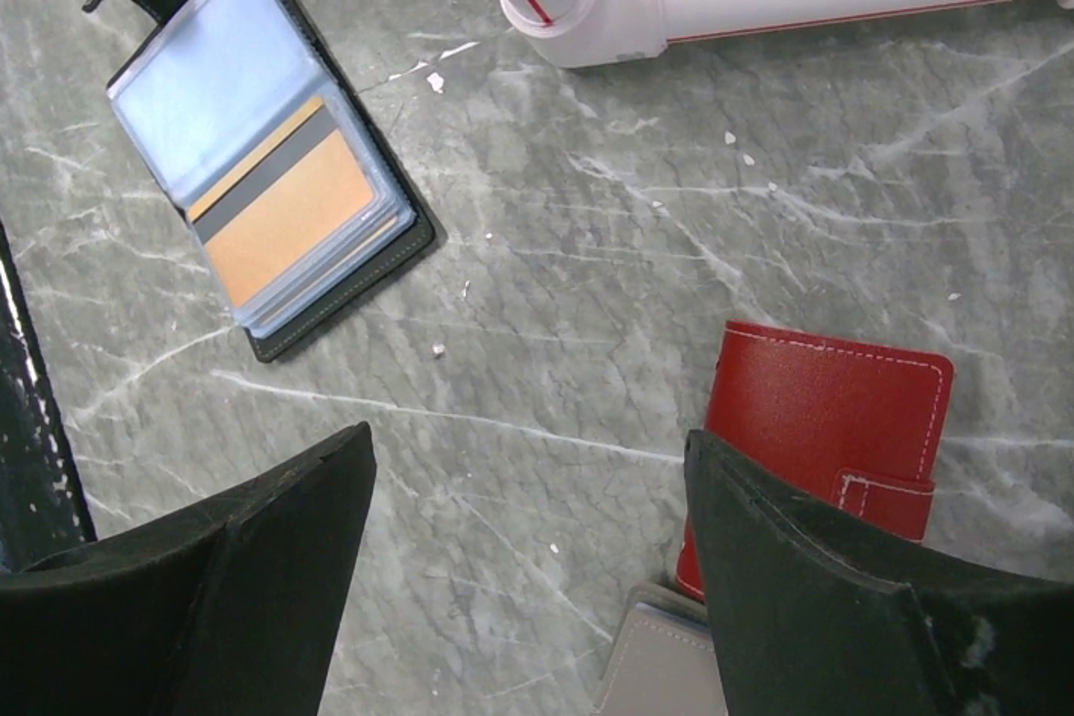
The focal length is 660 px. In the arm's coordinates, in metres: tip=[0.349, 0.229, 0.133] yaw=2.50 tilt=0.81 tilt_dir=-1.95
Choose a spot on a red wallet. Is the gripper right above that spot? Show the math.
Red wallet: at (825, 405)
Where the gripper would land: (618, 379)
Gap right in the image ~ 0.075 m
Gap up in the image ~ -0.002 m
Image right, in the arm's axes = (cos(yaw), sin(yaw)) = (cos(2.50), sin(2.50)) = (-0.801, 0.598)
Image up, in the arm's axes = (-sin(yaw), cos(yaw)) = (-0.598, -0.801)
Move = gap right * image right + gap up * image up = 0.075 * (-0.801, 0.598) + (-0.002) * (-0.598, -0.801) = (-0.059, 0.046) m
New position = tip + move = (0.349, 0.229) + (-0.059, 0.046) = (0.290, 0.275) m
Length of the move = sqrt((-0.059)**2 + 0.046**2) = 0.075 m
Lined up (within 0.02 m)? 0.075 >= 0.02, so no
